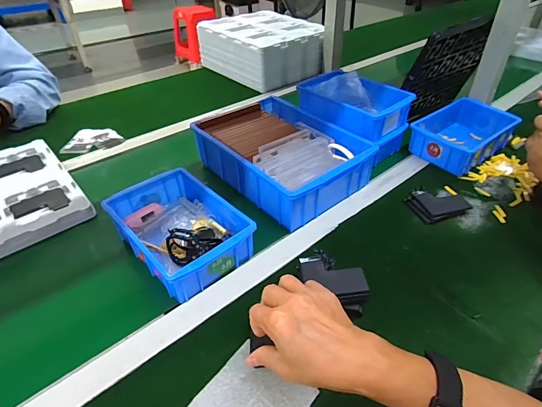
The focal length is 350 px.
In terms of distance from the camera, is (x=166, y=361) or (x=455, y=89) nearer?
(x=166, y=361)

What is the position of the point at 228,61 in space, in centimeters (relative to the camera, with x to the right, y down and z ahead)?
(-12.1, -41.7, 104.4)

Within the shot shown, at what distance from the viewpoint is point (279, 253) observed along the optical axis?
0.513 meters

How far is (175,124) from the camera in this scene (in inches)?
32.62

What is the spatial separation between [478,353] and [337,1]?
2.870 ft

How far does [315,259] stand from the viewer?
45.9 cm

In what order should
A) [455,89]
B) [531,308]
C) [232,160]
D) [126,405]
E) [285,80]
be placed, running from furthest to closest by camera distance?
[285,80] > [455,89] > [232,160] > [531,308] > [126,405]

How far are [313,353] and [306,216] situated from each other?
0.278m

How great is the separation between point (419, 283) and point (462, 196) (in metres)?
0.232

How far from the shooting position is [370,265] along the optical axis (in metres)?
0.501

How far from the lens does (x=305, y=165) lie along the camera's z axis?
568 millimetres

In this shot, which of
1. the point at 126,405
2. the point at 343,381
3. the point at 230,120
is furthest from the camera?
the point at 230,120

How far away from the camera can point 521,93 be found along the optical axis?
0.941 meters

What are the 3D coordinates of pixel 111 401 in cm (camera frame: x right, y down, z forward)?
(-15.8, 19.8, 36.7)

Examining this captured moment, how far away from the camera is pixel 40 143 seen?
73.8 centimetres

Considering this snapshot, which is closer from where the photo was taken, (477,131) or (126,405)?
(126,405)

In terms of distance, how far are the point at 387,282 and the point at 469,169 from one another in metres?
0.340

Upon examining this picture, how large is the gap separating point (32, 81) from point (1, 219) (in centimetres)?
44.1

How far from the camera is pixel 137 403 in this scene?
370mm

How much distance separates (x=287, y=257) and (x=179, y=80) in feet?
2.649

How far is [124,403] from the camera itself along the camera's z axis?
1.207 ft

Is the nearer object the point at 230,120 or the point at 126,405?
the point at 126,405

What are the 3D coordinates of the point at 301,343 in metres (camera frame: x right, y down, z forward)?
(0.027, 0.119, 0.298)
